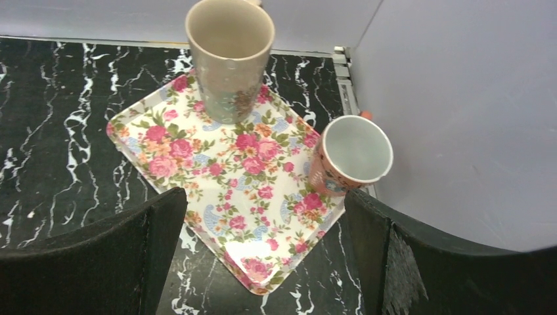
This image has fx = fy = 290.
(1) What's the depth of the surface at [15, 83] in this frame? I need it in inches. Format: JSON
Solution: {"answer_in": 14.8}
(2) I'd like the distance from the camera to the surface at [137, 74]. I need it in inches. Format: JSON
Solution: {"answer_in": 16.4}
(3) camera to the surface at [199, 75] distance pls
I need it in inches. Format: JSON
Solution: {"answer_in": 12.7}
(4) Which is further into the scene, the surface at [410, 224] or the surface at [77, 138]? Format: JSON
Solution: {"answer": "surface at [77, 138]"}
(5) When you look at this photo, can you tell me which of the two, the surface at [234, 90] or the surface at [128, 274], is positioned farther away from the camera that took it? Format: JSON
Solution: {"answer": "surface at [234, 90]"}
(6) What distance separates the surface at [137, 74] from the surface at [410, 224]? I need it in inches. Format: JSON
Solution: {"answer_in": 17.1}
